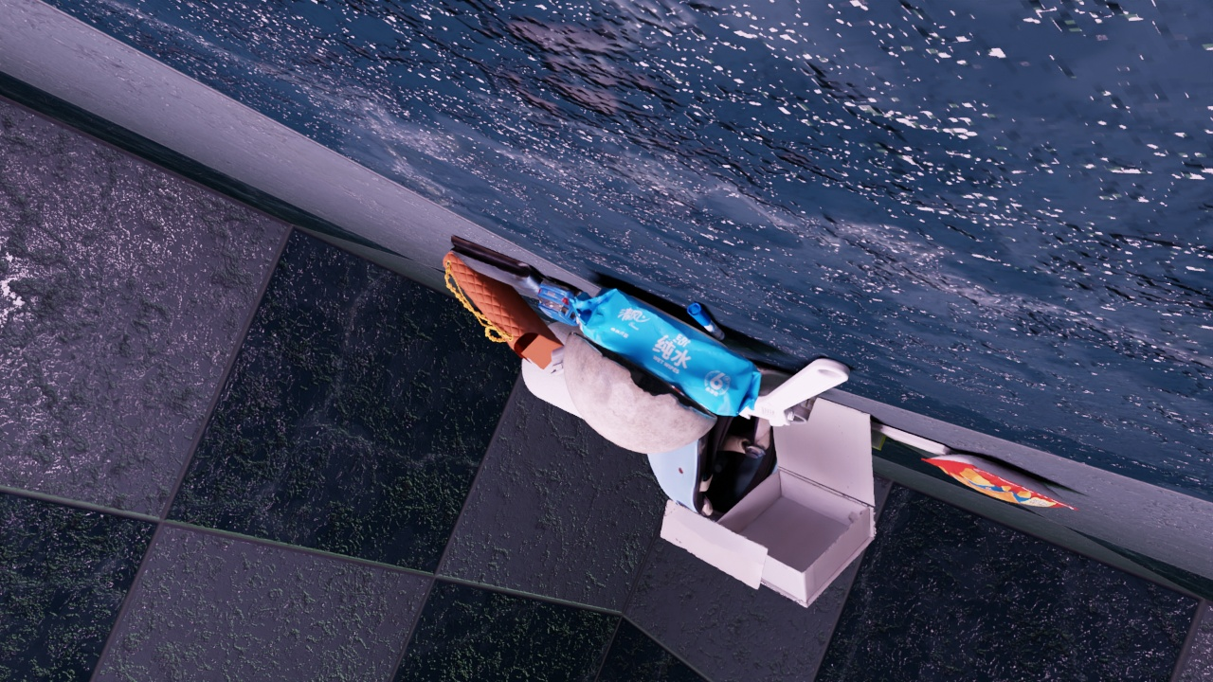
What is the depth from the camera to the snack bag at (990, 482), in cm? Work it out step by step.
Edges: (935, 456), (1073, 510)
True span across the line of sight ≈ 18.2 cm
Span in the image = √((1073 − 935)² + (510 − 456)²) = 148 px
Focal length ≈ 870 px
Distance from the camera = focal length × true span ÷ span in the image = 870 × 18.2 ÷ 148 = 107.0 cm
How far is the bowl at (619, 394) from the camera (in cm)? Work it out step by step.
Edges: (560, 339), (709, 430)
True span across the line of sight ≈ 18.3 cm
Span in the image = √((709 − 560)² + (430 − 339)²) = 175 px
Distance from the camera = focal length × true span ÷ span in the image = 870 × 18.3 ÷ 175 = 91.0 cm
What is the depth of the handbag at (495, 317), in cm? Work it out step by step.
Edges: (447, 253), (548, 365)
True span across the line of sight ≈ 20.4 cm
Span in the image = √((548 − 447)² + (365 − 253)²) = 151 px
Distance from the camera = focal length × true span ÷ span in the image = 870 × 20.4 ÷ 151 = 117.5 cm
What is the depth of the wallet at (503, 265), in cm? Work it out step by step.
Edges: (451, 242), (539, 285)
True span across the line of sight ≈ 12.3 cm
Span in the image = √((539 − 451)² + (285 − 242)²) = 98 px
Distance from the camera = focal length × true span ÷ span in the image = 870 × 12.3 ÷ 98 = 109.2 cm
